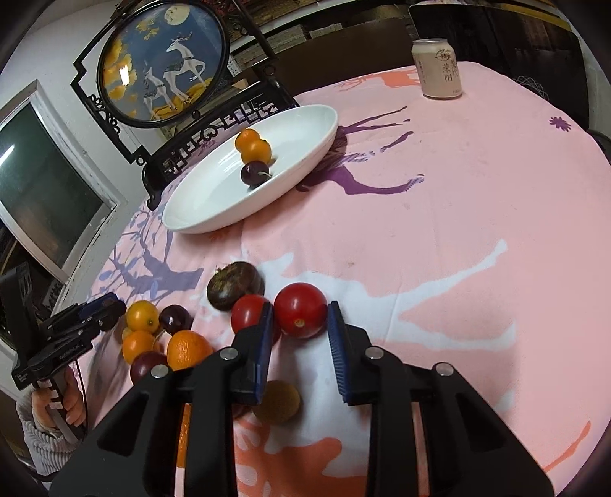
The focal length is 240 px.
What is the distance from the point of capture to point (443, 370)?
6.2 cm

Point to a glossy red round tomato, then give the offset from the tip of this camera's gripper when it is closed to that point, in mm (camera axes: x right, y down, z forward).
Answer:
(300, 310), offset (-2, -7, -17)

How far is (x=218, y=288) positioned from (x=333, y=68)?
43.73 inches

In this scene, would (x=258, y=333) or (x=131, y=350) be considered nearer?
(x=258, y=333)

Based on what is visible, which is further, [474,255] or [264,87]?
[264,87]

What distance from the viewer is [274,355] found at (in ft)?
0.43

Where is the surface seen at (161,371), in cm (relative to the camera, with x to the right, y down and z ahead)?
(-4.7, 4.1, 6.1)

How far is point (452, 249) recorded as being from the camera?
12.0 cm

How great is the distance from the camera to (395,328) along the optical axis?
0.363 ft

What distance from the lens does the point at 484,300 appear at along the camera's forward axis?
94 millimetres

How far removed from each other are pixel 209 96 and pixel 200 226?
1.179 ft

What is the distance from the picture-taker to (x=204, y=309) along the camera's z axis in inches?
7.02

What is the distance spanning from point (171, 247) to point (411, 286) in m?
0.28

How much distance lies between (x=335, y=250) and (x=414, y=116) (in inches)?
8.08

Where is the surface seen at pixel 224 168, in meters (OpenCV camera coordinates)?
(-0.125, -0.129, 0.346)

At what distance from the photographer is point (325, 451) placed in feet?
0.27

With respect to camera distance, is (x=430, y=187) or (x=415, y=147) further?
(x=415, y=147)

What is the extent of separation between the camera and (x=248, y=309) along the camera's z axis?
0.12m
